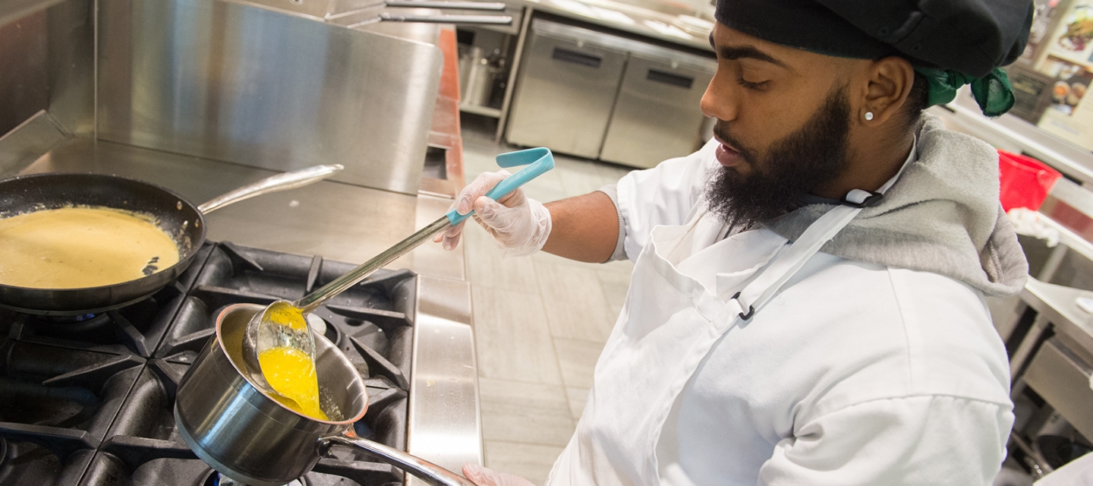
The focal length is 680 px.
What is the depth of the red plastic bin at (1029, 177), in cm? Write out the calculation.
Endpoints: (999, 176), (1062, 176)
Actual size: about 23.7 cm
Size in the image = 1062 - 999 = 63 px
Depth = focal length * actual size / size in the image = 680 * 23.7 / 63 = 255.8 cm
